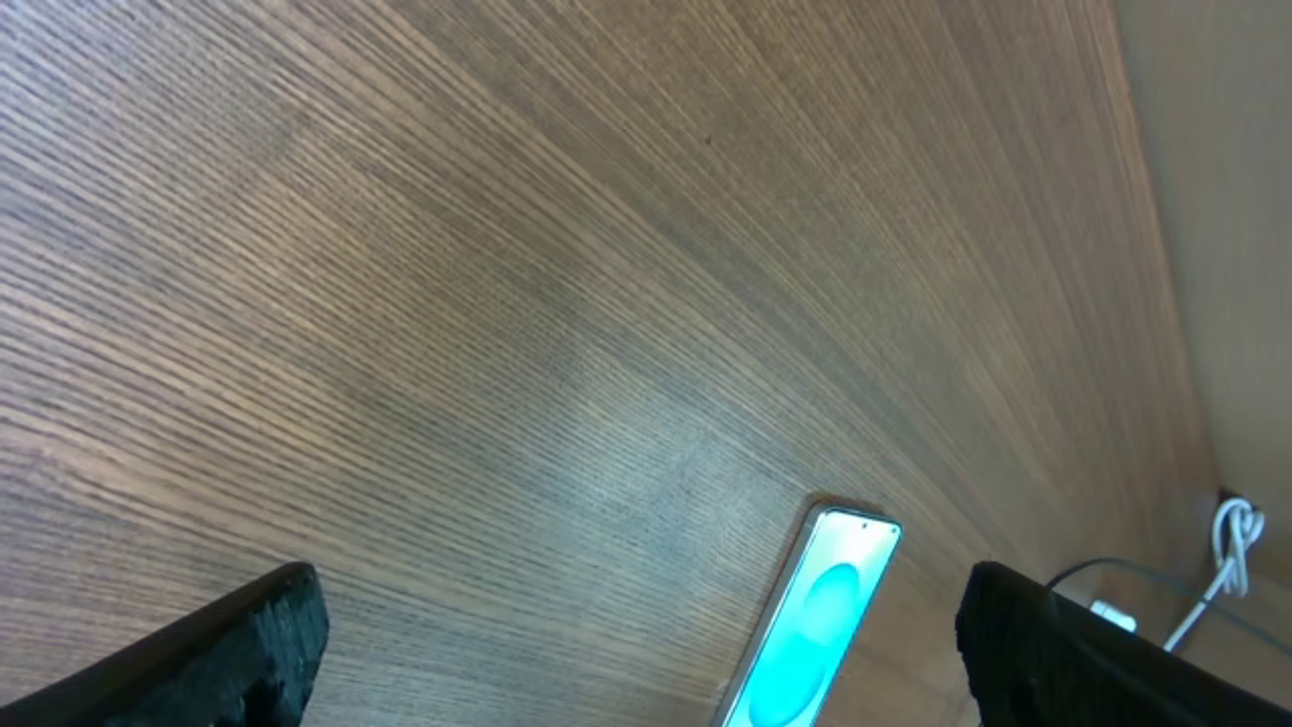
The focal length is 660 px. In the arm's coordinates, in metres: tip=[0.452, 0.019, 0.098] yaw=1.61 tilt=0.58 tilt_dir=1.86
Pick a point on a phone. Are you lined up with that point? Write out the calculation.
Phone: at (844, 546)
Where the gripper would land: (429, 377)
Offset right in the picture ≈ 0.182 m
Offset up in the picture ≈ -0.115 m
Picture right, in the arm's axes = (cos(yaw), sin(yaw)) = (cos(1.61), sin(1.61)) = (-0.039, 0.999)
Picture up, in the arm's axes = (-sin(yaw), cos(yaw)) = (-0.999, -0.039)
Move = offset right × picture right + offset up × picture up = 0.182 × (-0.039, 0.999) + (-0.115) × (-0.999, -0.039) = (0.108, 0.186) m
Target = tip + move = (0.452, 0.019) + (0.108, 0.186) = (0.560, 0.205) m
Length of the move = √(0.108² + 0.186²) = 0.215 m
Lined up (within 0.02 m)? 0.215 ≥ 0.02, so no
